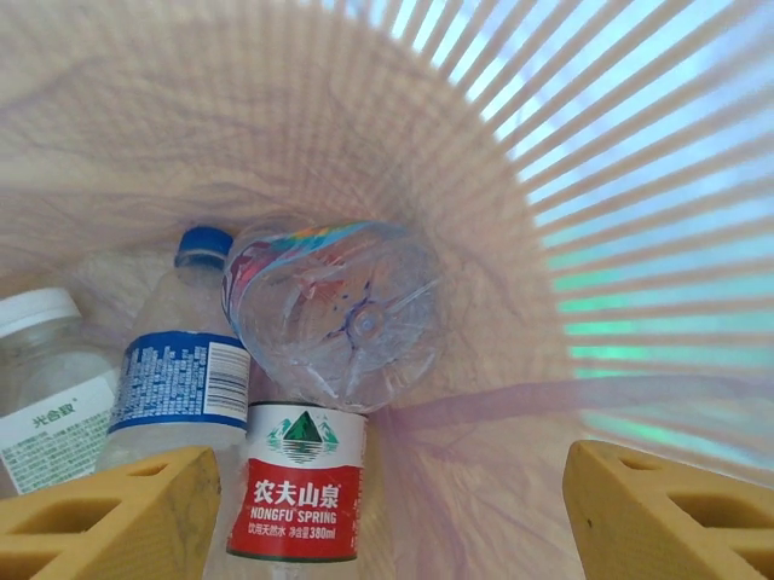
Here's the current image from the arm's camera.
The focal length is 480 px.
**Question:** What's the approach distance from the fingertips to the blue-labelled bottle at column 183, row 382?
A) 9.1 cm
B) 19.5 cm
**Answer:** A

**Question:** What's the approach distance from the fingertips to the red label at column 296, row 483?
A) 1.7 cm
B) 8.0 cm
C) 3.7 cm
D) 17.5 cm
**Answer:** B

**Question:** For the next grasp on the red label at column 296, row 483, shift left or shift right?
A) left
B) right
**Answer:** A

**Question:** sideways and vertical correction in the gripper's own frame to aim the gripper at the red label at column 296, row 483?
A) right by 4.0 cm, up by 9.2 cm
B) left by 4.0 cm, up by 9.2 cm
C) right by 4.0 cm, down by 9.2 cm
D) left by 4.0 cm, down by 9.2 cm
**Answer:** D

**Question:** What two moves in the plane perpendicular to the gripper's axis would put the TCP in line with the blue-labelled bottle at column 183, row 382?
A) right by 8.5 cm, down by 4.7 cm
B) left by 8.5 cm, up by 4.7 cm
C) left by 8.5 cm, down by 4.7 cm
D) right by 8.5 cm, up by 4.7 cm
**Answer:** C

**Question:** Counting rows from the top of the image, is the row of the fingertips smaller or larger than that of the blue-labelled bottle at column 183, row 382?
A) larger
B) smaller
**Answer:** A

